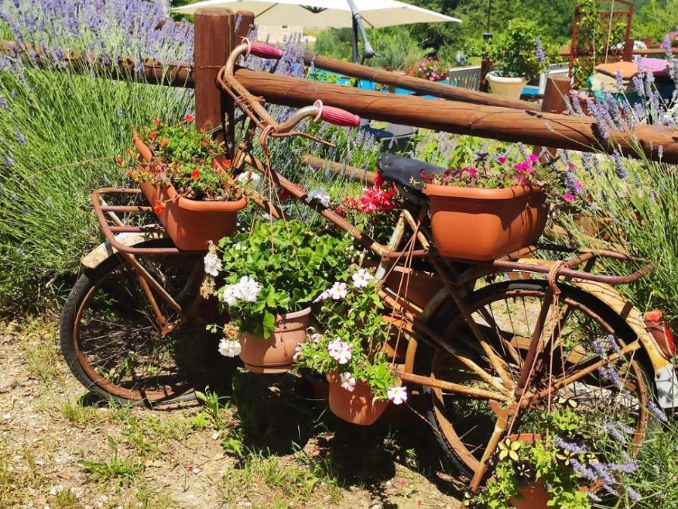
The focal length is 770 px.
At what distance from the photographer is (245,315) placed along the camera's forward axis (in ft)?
9.04

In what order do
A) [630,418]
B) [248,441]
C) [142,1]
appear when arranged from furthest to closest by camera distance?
1. [142,1]
2. [248,441]
3. [630,418]

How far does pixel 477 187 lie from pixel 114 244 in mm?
1353

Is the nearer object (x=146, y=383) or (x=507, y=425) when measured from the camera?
(x=507, y=425)

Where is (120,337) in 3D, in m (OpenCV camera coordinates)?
(-1.04, 0.40, 3.64)

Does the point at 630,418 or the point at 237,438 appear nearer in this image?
the point at 630,418

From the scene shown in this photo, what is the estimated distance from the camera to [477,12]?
51.7 m

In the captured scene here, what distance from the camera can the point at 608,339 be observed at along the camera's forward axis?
2420 millimetres

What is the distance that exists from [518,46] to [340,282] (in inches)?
596

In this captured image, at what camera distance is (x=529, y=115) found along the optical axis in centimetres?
266

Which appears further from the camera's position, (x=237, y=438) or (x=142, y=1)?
(x=142, y=1)

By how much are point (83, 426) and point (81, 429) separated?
2 cm

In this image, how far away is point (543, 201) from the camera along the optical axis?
255 cm

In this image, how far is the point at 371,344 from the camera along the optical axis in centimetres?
279

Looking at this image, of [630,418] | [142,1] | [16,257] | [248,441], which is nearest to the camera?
[630,418]

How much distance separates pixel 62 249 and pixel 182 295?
817 millimetres

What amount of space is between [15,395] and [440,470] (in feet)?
6.15

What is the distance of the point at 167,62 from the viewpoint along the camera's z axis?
369cm

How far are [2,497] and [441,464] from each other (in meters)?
1.63

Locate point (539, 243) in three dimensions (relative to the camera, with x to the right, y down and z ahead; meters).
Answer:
(0.70, -0.04, 2.75)

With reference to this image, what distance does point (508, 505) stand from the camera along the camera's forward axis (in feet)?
8.77

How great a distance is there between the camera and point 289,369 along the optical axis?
2853mm

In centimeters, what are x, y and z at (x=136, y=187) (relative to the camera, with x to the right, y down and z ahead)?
(-96, -32, 360)
